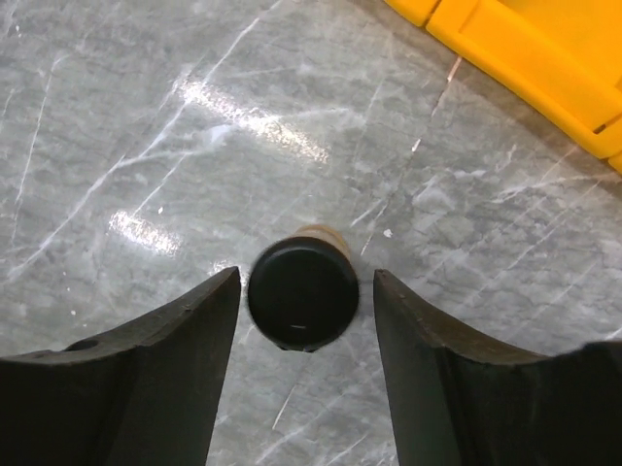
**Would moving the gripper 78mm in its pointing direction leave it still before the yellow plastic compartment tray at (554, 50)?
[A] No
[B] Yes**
[B]

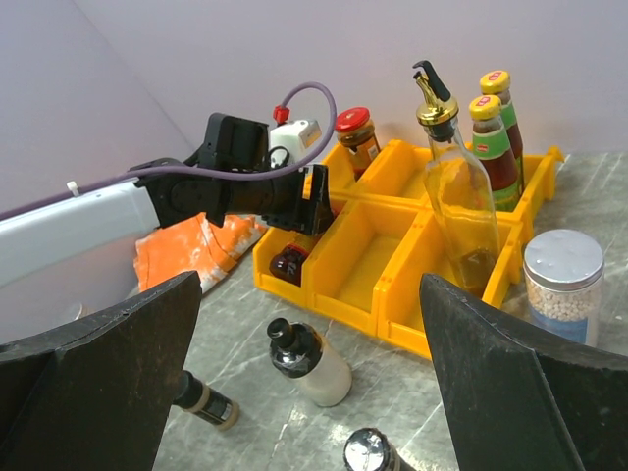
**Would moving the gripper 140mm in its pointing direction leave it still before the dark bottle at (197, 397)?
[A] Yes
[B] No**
[B]

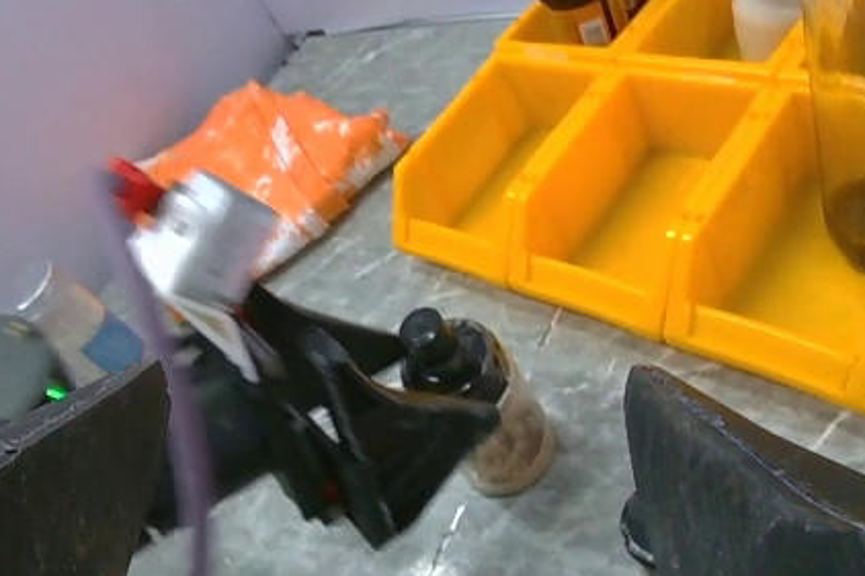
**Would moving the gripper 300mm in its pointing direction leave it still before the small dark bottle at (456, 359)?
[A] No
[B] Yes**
[A]

